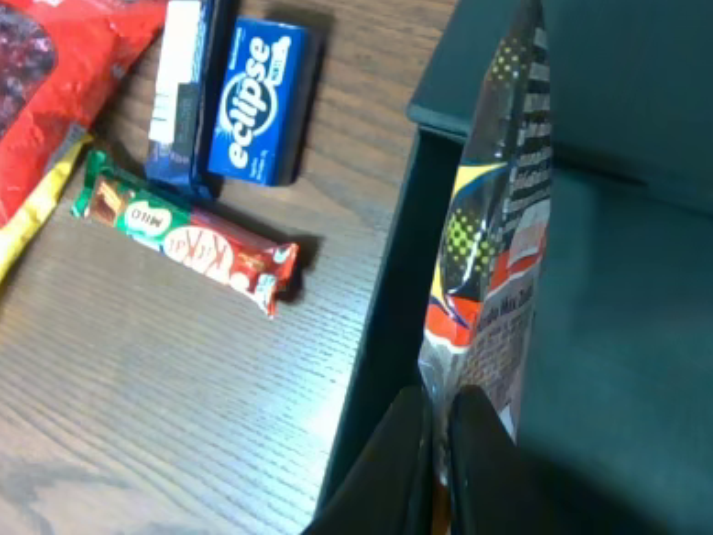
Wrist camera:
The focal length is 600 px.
A case fits the blue packet at (263, 103) snugly. Would there be room to spare if the haribo bag at (52, 24) were put in it instead?
=> no
Turning the image 90 degrees counterclockwise, in which half would the haribo bag at (52, 24) land, top or bottom?
=> bottom
Claim one: the haribo bag at (52, 24) is bigger than the blue packet at (263, 103). Claim two: the blue packet at (263, 103) is bigger than the haribo bag at (52, 24). Which claim is true, claim one or claim two?
=> claim one
Which vertical rule-of-thirds line is the haribo bag at (52, 24) nearer to: right or left?
=> left
